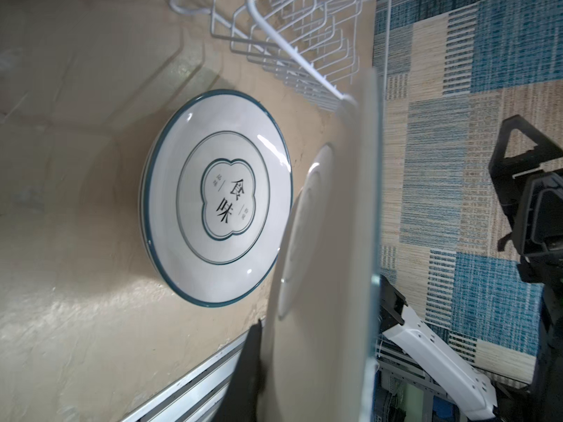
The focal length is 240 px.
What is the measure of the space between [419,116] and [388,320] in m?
0.56

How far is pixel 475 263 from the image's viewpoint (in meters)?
0.64

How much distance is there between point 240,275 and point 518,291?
721 mm

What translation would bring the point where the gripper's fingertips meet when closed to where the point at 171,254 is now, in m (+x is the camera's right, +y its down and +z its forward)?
(-0.091, -0.014, 0.103)

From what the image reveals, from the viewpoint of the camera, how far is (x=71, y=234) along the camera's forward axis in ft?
0.53

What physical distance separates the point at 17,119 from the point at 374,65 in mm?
867

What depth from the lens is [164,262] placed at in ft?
0.61

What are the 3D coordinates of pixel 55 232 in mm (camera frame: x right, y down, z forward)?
(-151, 14, 156)

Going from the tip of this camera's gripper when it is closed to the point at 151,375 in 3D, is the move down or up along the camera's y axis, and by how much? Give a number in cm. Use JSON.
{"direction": "down", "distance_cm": 9.4}

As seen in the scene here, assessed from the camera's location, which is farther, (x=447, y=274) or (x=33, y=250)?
(x=447, y=274)

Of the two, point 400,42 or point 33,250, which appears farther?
point 400,42

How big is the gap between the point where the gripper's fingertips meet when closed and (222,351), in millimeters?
239

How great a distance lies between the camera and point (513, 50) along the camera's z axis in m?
0.57

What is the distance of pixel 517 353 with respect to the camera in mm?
610

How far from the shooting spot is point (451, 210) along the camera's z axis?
0.66 meters

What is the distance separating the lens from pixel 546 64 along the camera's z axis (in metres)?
0.54

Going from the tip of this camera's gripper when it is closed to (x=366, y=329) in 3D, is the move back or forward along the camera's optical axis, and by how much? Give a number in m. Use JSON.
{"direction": "back", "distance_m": 0.036}

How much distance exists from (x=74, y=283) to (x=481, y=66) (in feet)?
2.93

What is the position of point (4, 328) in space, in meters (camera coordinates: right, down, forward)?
(-0.167, 0.067, 0.142)

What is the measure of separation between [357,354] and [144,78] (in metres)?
0.23

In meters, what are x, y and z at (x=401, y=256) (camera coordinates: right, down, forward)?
(0.375, 0.134, 0.748)

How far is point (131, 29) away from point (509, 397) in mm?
711

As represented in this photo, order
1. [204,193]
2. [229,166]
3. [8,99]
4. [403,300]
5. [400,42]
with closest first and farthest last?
[8,99], [204,193], [229,166], [403,300], [400,42]

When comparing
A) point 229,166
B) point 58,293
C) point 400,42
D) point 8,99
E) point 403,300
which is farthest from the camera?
point 400,42

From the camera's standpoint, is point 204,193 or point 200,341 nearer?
point 204,193

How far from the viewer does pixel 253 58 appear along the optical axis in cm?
28.9

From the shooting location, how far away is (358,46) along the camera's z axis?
0.59 m
